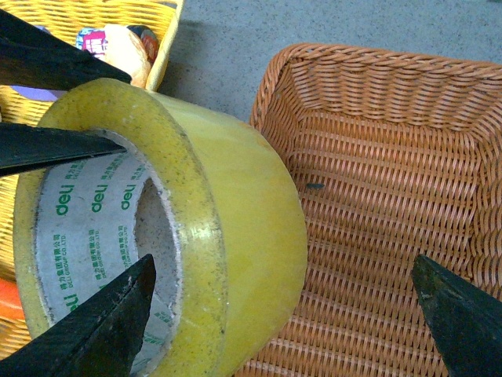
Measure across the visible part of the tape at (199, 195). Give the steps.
Real span ≈ 11.9 cm
Edges: (16, 193), (302, 282)
Span in the image = sqrt((302 - 16)^2 + (282 - 193)^2) = 300 px
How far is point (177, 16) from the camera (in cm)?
32.8
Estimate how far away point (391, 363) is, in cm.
24.5
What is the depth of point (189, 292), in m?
0.082
